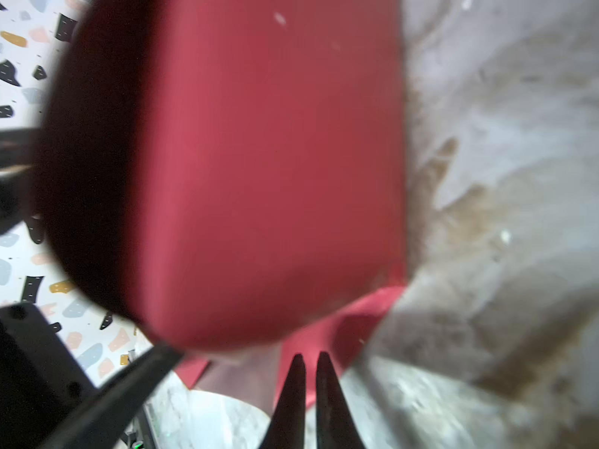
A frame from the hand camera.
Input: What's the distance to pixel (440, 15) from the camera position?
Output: That's 8.3 cm.
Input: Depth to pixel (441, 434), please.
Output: Roughly 7.2 cm.
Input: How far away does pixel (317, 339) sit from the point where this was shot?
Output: About 10.8 cm from the camera.
